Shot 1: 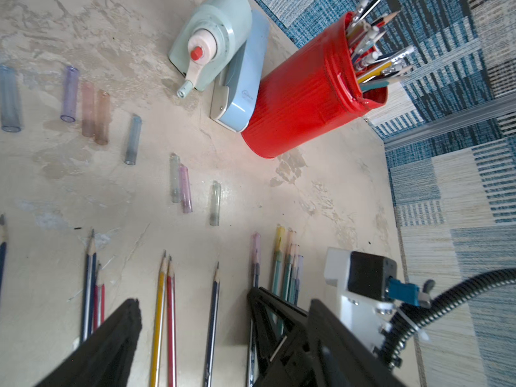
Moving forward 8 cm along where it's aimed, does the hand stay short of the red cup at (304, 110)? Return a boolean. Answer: true
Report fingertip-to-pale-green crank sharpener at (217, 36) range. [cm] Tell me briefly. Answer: 22.2 cm, roughly.
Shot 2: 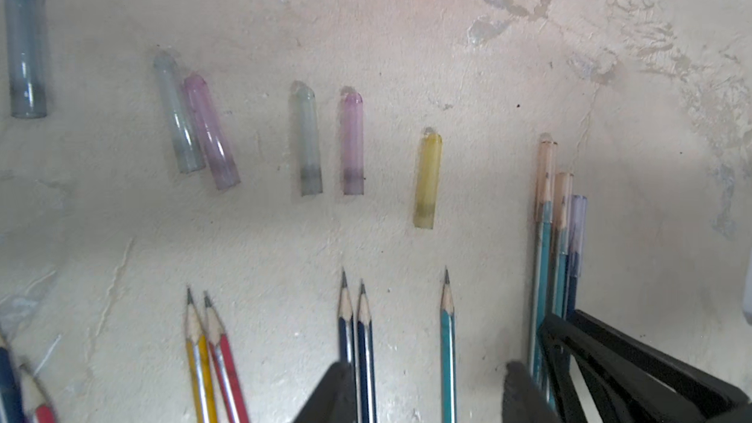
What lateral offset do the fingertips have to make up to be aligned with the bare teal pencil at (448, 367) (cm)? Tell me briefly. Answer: About 0.8 cm to the right, I think.
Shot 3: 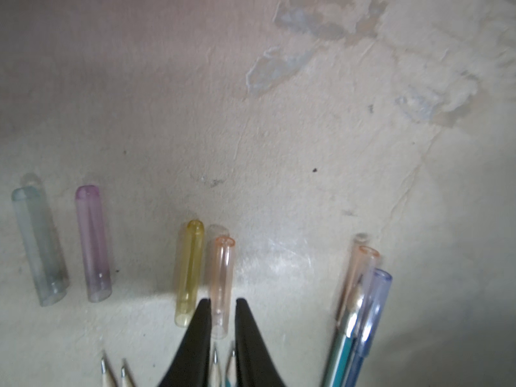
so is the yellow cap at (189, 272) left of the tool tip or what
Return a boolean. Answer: true
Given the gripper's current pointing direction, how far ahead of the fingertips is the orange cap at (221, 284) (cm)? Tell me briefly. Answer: 1.5 cm forward.
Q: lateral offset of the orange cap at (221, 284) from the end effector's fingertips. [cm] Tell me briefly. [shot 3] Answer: It's 0.2 cm to the left.
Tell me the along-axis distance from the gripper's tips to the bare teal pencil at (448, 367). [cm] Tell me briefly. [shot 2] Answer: 8.0 cm in the pointing direction.
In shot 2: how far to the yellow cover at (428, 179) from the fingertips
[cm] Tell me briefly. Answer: Distance is 13.0 cm.
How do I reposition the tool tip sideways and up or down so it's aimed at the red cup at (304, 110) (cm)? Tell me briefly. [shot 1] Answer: Jog 9.1 cm to the right and 5.0 cm up.
